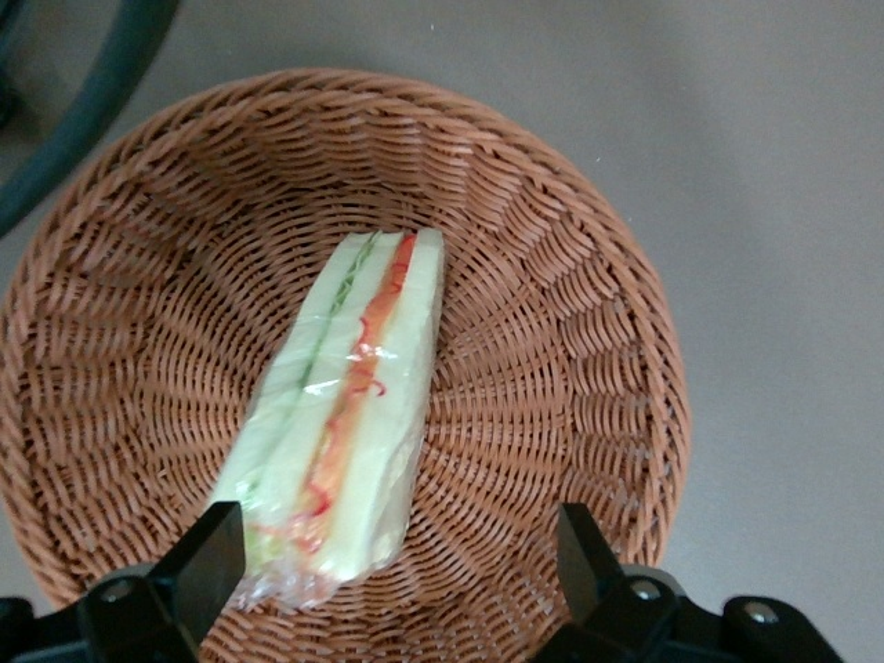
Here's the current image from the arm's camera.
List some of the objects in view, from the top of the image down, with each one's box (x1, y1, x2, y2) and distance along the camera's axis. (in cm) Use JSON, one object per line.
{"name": "brown wicker basket", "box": [0, 70, 689, 662], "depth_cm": 25.9}
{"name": "wrapped sandwich", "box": [211, 229, 443, 606], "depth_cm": 15.6}

